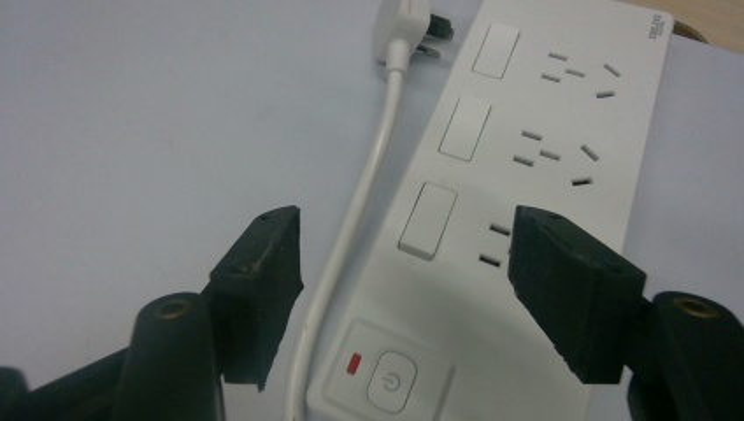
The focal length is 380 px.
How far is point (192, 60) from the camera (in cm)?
21.9
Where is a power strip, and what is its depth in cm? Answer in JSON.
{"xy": [443, 355], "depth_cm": 12.9}
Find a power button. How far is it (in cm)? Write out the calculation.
Position in the image: (393, 378)
Opposite edges: (372, 375), (410, 389)
Size in the image = sqrt((410 - 372)**2 + (389 - 375)**2) = 40 px
Physical size ~ 1.3 cm
Depth = focal length * physical size / size in the image = 380 * 1.3 / 40 = 12.3 cm
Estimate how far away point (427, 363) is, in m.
0.128
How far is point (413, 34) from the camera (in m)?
0.180
